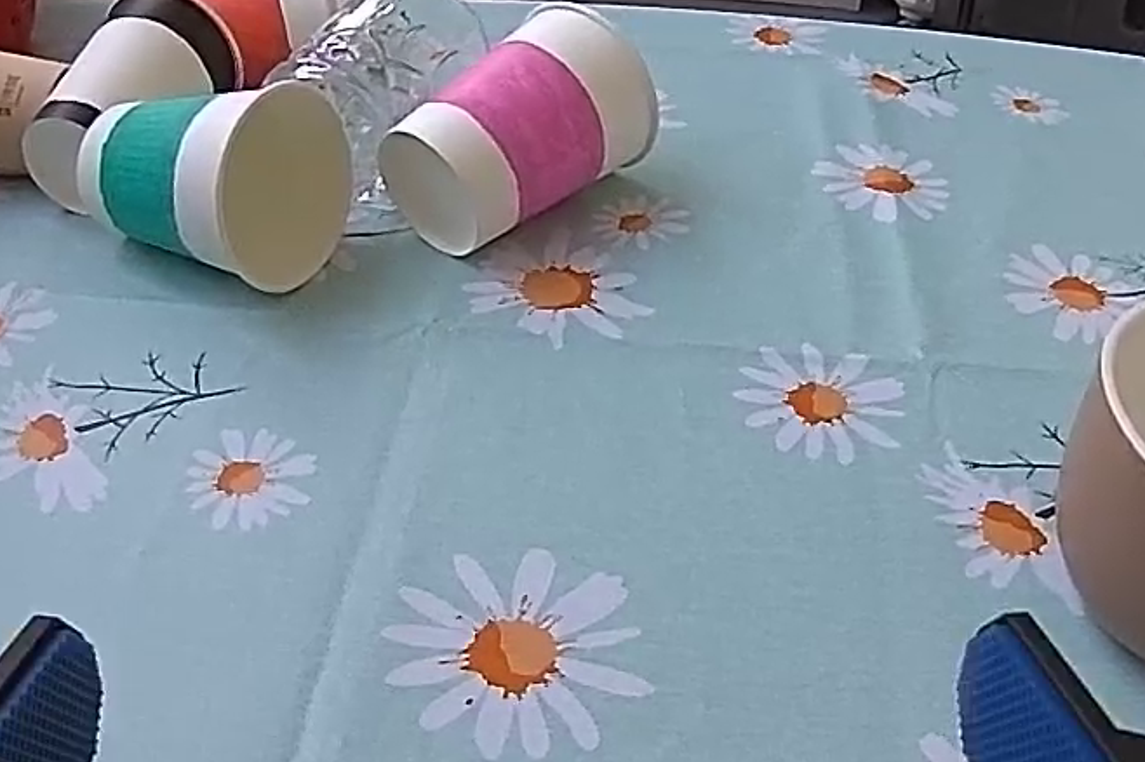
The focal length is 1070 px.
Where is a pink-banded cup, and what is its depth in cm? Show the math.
Position in the image: (524, 147)
Edge pixels: (391, 199), (638, 56)
Size in the image = √((638 - 391)² + (199 - 56)²) = 285 px
True size ≈ 10.9 cm
Depth = focal length × true size / size in the image = 1070 × 10.9 / 285 = 40.9 cm
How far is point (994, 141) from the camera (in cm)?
47.1
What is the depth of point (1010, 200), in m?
0.431
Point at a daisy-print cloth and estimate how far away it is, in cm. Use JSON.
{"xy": [535, 435], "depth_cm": 33.0}
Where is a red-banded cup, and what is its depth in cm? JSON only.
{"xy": [254, 0], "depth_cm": 47.3}
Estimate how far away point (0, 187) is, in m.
0.463
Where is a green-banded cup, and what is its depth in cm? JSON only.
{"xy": [223, 183], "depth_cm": 34.7}
